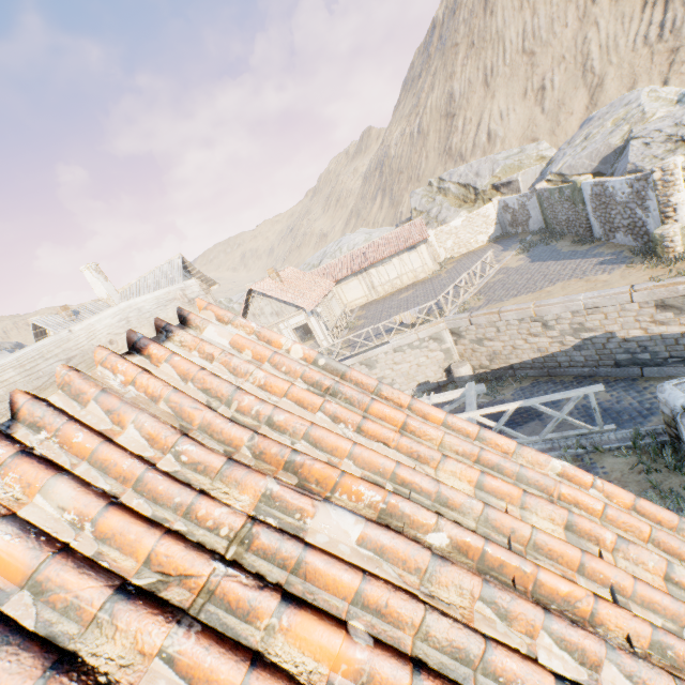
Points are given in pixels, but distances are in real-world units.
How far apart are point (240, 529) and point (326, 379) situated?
95 centimetres

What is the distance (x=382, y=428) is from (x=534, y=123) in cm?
5688

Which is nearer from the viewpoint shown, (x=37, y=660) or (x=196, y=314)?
(x=37, y=660)

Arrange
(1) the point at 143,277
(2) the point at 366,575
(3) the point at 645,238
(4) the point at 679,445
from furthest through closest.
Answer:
1. (1) the point at 143,277
2. (3) the point at 645,238
3. (4) the point at 679,445
4. (2) the point at 366,575

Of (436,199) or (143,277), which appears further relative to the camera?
(436,199)

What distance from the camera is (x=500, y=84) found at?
51.5 meters

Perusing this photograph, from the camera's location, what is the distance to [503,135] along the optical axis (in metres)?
47.3

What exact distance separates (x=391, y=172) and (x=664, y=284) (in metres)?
70.5

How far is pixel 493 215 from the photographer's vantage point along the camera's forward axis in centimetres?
2934

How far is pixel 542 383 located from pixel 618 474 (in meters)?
9.35

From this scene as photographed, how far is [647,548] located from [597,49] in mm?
60098

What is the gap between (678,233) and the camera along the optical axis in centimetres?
1184

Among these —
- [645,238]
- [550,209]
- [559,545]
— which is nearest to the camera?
[559,545]

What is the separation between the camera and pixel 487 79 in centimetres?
5359

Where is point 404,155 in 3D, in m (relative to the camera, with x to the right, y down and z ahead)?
(12.45, -37.80, 69.31)

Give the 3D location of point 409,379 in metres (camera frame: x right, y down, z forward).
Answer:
(3.68, 2.03, 18.86)

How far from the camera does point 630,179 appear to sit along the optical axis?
13492mm

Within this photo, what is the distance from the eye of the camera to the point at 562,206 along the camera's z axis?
20.4 m

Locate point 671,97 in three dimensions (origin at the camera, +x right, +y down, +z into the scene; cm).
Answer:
(1934, -1437, 2012)

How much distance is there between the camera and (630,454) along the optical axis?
21.1 ft

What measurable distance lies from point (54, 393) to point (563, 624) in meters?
2.19

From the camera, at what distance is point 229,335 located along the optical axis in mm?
2088

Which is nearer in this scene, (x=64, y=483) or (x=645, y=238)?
(x=64, y=483)
